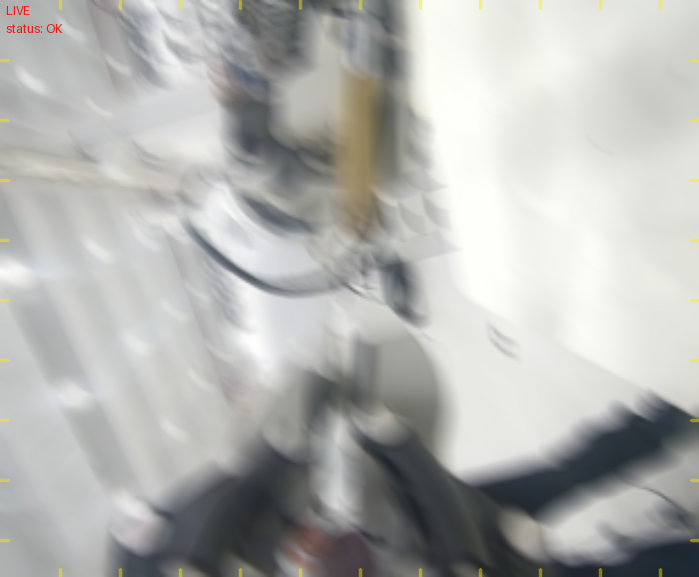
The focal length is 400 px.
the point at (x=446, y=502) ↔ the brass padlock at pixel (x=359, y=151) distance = 5 inches
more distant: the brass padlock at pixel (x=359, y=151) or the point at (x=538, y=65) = The point at (x=538, y=65)
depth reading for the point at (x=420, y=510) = 3 inches
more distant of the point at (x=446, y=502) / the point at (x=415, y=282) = The point at (x=415, y=282)
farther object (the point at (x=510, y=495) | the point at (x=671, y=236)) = The point at (x=510, y=495)
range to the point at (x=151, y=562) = 3 inches
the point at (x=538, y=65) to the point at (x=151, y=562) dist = 16 inches
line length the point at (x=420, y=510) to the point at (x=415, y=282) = 136 inches
